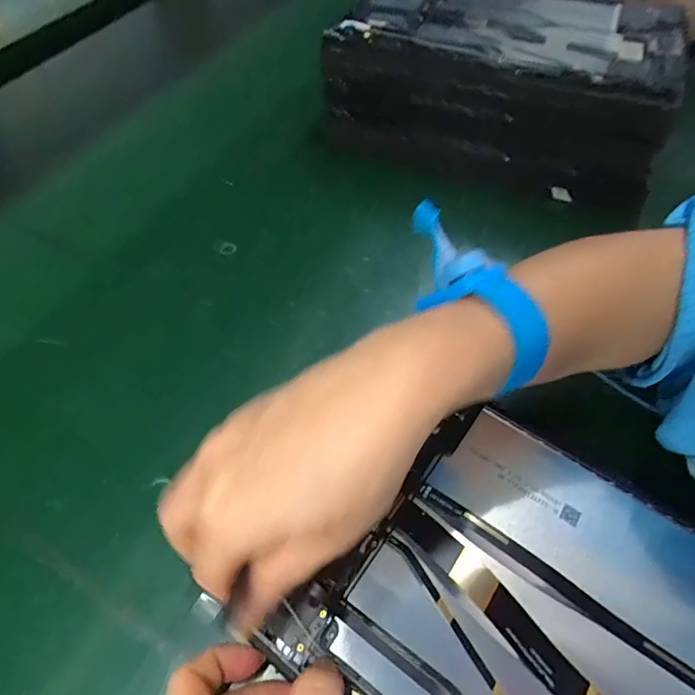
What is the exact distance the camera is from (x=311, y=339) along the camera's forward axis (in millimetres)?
305

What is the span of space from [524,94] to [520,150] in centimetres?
3.7

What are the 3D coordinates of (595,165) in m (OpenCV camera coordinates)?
(0.172, -0.127, 0.347)

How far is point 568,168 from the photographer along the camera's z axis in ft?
1.162

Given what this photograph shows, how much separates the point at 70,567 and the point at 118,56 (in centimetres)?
146.2

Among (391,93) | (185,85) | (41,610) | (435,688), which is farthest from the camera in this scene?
(185,85)

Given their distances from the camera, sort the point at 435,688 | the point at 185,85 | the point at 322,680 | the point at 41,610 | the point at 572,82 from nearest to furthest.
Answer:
the point at 322,680 < the point at 435,688 < the point at 41,610 < the point at 572,82 < the point at 185,85

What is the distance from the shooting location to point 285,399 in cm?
15.6

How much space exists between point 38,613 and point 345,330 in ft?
0.691

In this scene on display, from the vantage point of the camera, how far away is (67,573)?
0.226 m

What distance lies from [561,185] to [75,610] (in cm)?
39.7

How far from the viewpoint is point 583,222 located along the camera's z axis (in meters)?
0.392

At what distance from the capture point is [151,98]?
52.88 inches

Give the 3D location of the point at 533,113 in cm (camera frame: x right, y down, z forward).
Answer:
(12.5, -15.9, 33.7)

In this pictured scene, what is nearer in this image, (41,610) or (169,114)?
(41,610)

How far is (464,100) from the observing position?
0.346m

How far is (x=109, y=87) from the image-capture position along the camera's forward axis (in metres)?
1.302

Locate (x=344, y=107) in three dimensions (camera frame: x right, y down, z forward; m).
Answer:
(-0.003, -0.191, 0.387)

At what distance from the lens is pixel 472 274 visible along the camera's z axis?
0.183 meters

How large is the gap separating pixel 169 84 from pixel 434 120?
1234mm

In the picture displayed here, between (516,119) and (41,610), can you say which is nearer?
(41,610)

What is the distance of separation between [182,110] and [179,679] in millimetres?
1516
